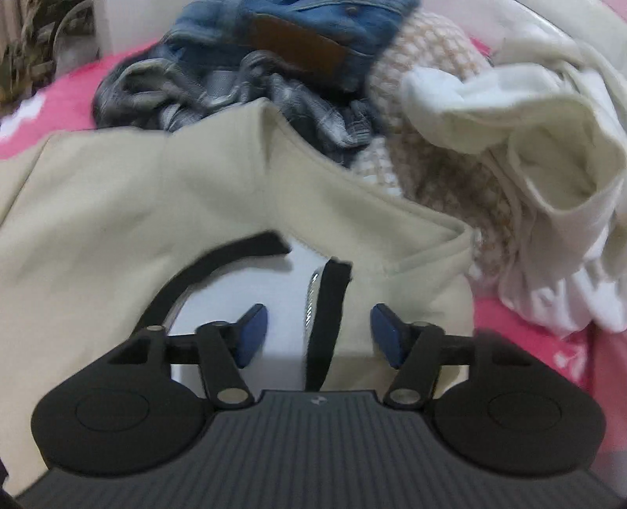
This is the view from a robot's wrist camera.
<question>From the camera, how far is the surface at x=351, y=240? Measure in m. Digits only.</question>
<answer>0.180</answer>
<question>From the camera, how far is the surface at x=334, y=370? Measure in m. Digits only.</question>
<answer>0.134</answer>
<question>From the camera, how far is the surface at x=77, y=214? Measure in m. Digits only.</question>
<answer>0.129</answer>
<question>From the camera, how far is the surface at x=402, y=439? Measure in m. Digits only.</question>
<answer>0.044</answer>
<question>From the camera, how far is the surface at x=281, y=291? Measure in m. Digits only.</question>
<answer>0.166</answer>
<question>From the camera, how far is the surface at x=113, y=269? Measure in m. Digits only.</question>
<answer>0.142</answer>
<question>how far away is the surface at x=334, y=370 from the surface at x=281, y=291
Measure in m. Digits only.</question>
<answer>0.056</answer>
